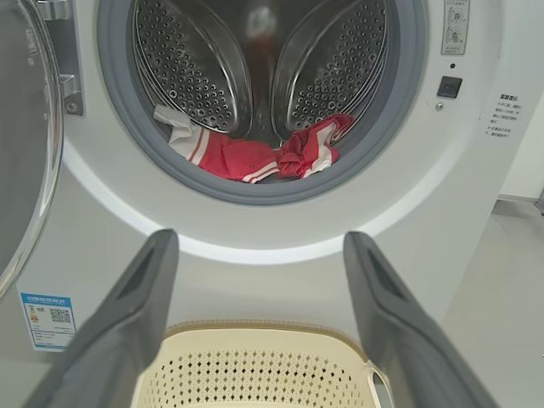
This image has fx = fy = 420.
The distance between the lens and the steel drum seen at 260,20 is 72.1 centimeters.
The z-distance from the camera to pixel 434,168 is 47.0 centimeters.
From where the picture was taken, pixel 266,62 is about 76.1 centimeters away.
From the viewpoint of this photo, pixel 284,42 is 74.3 centimeters away.
The distance from the camera to pixel 23,140 is 29.8 centimeters.
From the viewpoint of this photo, pixel 393,225 is 50.4 centimeters away.
